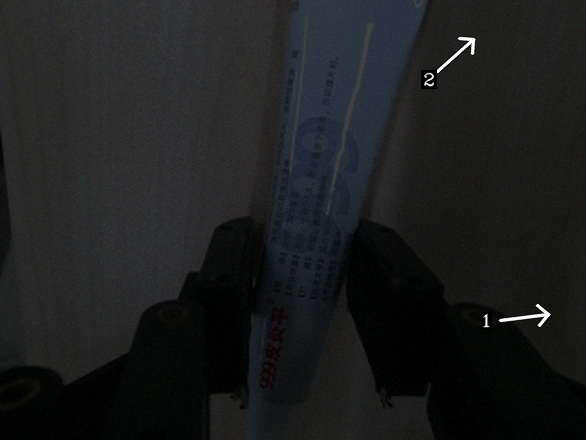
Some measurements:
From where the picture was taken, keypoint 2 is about 4.1 in away.
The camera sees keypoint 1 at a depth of 4.7 in.
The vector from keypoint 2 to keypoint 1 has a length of 3.1 in.
